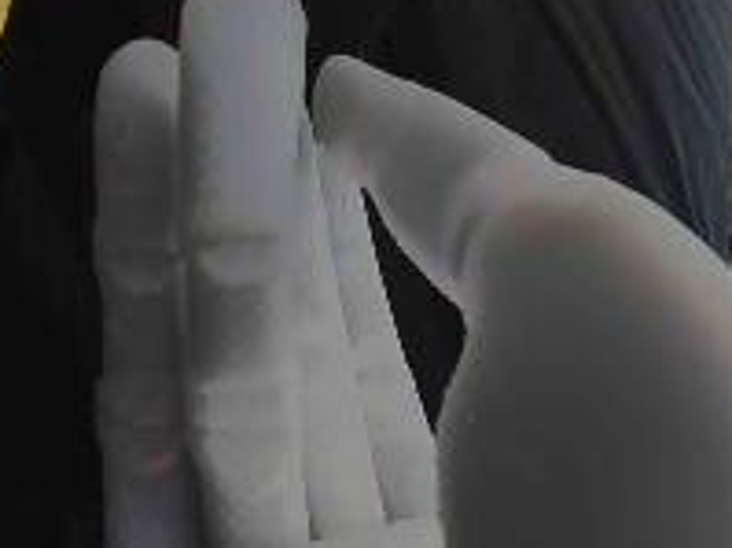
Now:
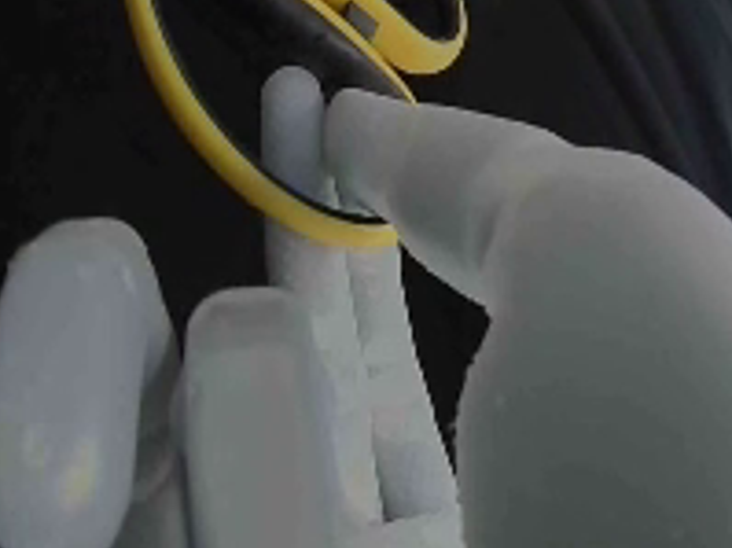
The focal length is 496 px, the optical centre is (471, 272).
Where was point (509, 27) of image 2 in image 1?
[494, 15]
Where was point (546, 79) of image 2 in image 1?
[522, 57]
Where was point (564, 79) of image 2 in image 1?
[535, 60]
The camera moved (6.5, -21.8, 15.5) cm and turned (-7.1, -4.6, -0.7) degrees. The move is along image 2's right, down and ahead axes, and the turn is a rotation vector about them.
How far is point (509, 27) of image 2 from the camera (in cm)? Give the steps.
In image 1: (494, 15)
Lens distortion: too large to triangulate
Depth: about 67.6 cm
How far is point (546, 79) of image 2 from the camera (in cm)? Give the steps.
In image 1: (522, 57)
Lens distortion: too large to triangulate
Depth: about 72.3 cm
